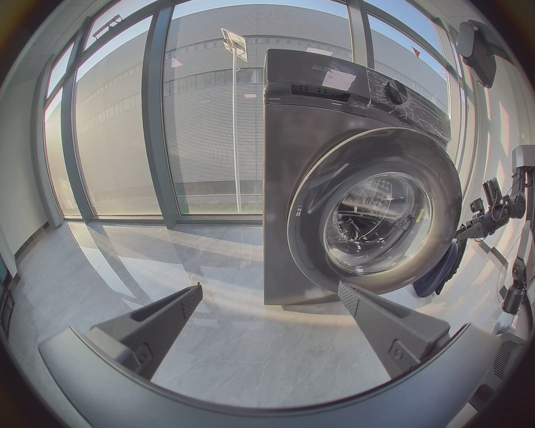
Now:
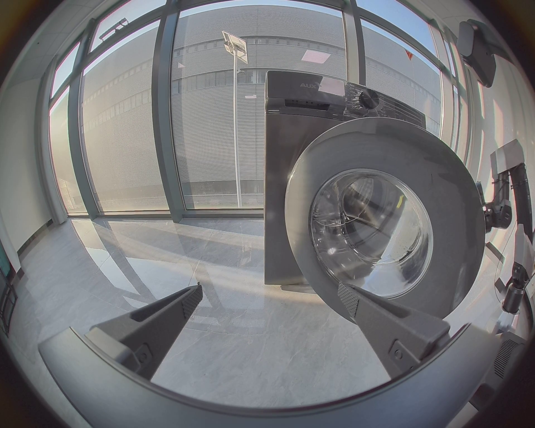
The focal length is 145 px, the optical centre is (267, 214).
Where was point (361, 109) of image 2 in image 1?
[388, 104]
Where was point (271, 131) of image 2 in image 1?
[272, 127]
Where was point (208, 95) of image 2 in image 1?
[203, 91]
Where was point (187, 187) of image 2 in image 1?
[181, 188]
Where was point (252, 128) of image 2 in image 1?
[252, 127]
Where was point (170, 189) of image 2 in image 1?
[163, 193]
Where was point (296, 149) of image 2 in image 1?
[305, 152]
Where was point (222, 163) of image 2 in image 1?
[220, 163]
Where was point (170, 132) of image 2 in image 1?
[163, 132]
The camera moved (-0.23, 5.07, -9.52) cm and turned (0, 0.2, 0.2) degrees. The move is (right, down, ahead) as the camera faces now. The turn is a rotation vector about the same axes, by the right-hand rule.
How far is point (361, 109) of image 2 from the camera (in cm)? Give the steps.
Match in image 1: (388, 104)
Lens distortion: too large to triangulate
Depth ~ 30.5 cm
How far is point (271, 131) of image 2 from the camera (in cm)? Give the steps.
Match in image 1: (272, 127)
Lens distortion: too large to triangulate
Depth ~ 35.5 cm
